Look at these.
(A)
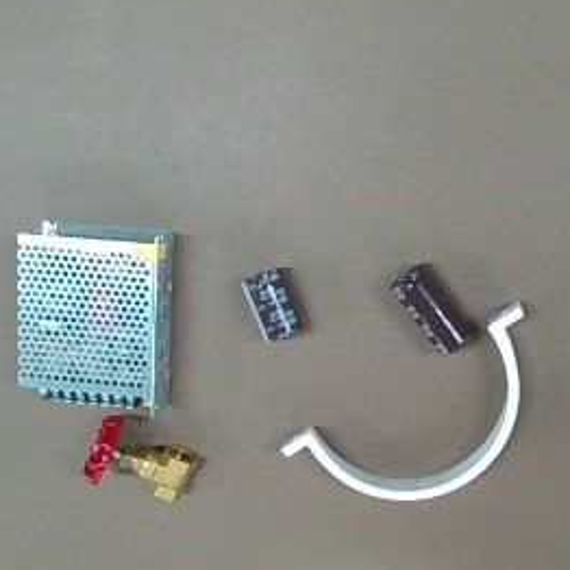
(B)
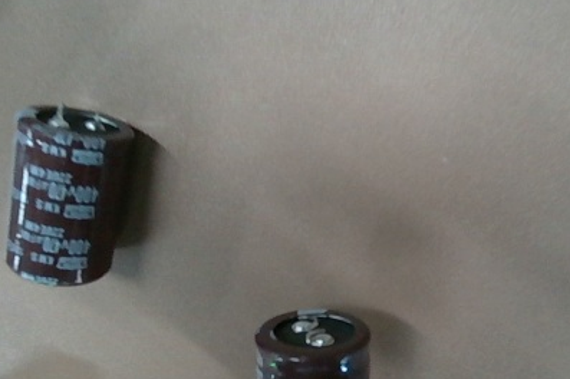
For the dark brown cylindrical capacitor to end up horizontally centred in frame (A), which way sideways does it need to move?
Left
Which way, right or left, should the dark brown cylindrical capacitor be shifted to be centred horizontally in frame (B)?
Right
